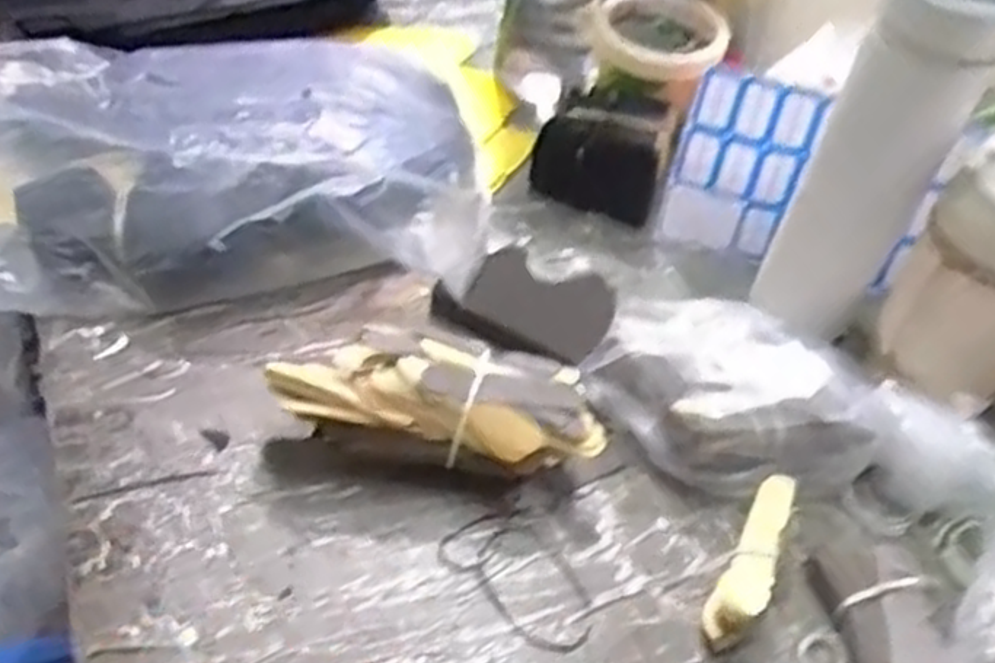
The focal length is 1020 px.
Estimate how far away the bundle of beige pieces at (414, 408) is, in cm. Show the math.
Opposite edges: (266, 364), (606, 433)
Physical size: about 18.7 cm
Apparent size = sqrt((606 - 266)^2 + (433 - 364)^2) = 347 px
Depth = focal length * physical size / apparent size = 1020 * 18.7 / 347 = 55.0 cm
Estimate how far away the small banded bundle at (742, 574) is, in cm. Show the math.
Opposite edges: (794, 479), (714, 651)
Physical size: about 9.4 cm
Apparent size = sqrt((794 - 714)^2 + (651 - 479)^2) = 190 px
Depth = focal length * physical size / apparent size = 1020 * 9.4 / 190 = 50.5 cm
